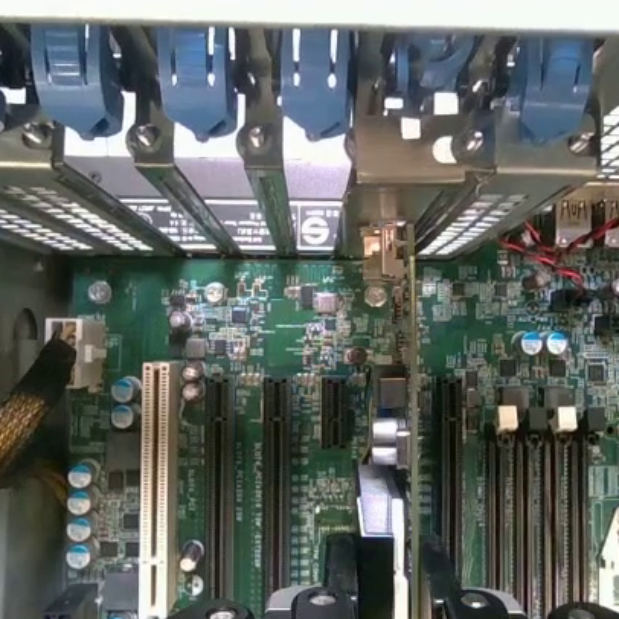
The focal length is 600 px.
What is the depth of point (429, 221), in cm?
15.9
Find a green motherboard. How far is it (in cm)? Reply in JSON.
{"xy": [261, 331], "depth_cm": 22.0}
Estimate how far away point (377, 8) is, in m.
0.070
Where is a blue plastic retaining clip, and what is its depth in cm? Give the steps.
Position in the image: (197, 80)
Opposite edges: (161, 87), (229, 79)
Size in the image = √((229 − 161)² + (87 − 79)²) = 68 px
Actual size ≈ 1.1 cm
Distance = focal length × actual size ÷ size in the image = 600 × 1.1 ÷ 68 = 9.7 cm
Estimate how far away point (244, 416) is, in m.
0.217
